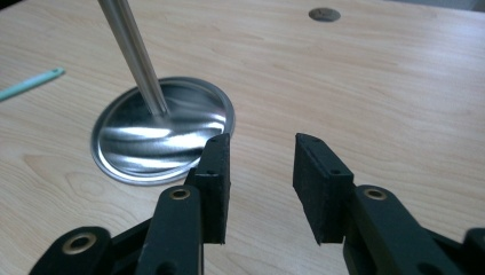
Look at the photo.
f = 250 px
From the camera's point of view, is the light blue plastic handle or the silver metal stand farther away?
The light blue plastic handle

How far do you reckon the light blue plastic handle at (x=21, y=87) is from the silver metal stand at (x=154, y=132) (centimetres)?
Approximately 20.2 cm

